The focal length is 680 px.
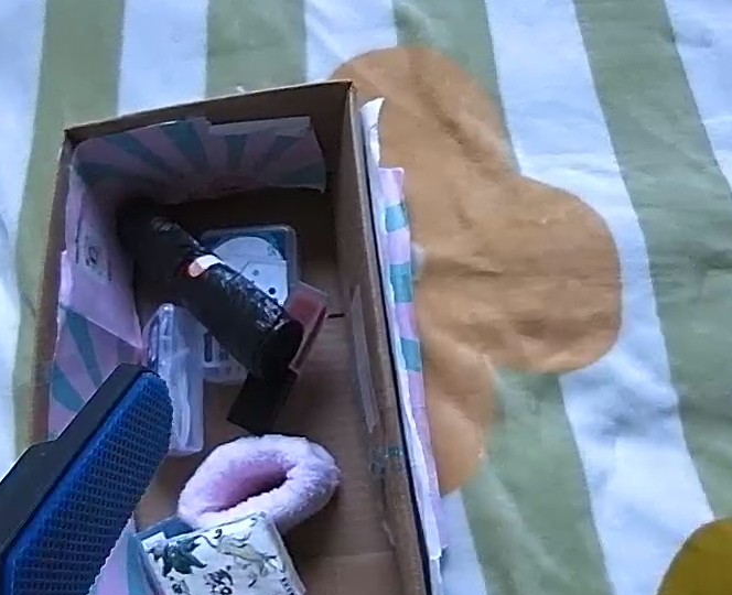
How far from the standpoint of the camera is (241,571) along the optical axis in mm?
295

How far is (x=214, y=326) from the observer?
33.7cm

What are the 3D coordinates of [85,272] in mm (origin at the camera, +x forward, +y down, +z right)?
(345, -9, -151)

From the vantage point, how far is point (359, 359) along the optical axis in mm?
337

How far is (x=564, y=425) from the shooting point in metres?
0.369

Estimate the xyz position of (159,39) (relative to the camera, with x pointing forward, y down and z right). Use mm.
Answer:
(454, -181, -155)

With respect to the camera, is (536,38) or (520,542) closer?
(520,542)

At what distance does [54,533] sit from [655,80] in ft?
1.509

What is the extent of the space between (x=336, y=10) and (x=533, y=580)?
1.290ft

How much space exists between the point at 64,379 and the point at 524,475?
0.800 feet

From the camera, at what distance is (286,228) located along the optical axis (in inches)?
15.02

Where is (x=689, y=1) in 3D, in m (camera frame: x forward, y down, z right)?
(0.432, -0.218, 0.241)

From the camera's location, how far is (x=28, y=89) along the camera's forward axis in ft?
1.494

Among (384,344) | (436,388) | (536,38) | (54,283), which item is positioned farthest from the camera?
(536,38)

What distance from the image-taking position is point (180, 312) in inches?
14.07

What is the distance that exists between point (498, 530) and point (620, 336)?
0.443 feet

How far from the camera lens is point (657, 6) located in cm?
43.6

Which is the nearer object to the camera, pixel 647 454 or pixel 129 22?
pixel 647 454

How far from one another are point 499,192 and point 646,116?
0.120 meters

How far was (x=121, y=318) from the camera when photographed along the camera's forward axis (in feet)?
1.227

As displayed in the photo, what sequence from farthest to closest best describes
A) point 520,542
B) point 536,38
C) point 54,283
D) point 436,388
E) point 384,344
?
1. point 536,38
2. point 436,388
3. point 520,542
4. point 54,283
5. point 384,344

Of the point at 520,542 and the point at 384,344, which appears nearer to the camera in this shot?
the point at 384,344

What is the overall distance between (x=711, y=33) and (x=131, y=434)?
48.4 cm
